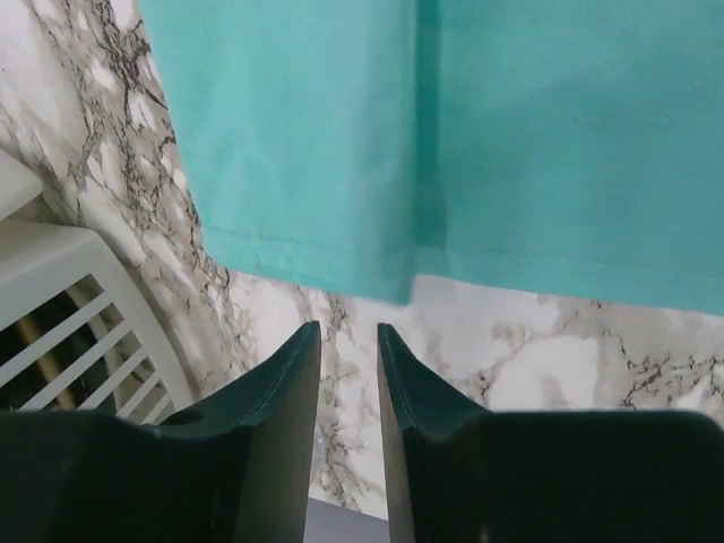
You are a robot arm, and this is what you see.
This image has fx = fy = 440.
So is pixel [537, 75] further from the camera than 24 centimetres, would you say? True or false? False
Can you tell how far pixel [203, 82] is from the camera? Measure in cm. I'd say 18.9 centimetres.
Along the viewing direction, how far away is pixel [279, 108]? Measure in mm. Its depth is about 180 millimetres.
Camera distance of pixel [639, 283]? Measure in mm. Its depth is about 168 millimetres.
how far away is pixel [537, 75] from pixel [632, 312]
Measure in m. Looks like 0.102 metres.
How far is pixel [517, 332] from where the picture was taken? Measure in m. Maybe 0.204 metres.
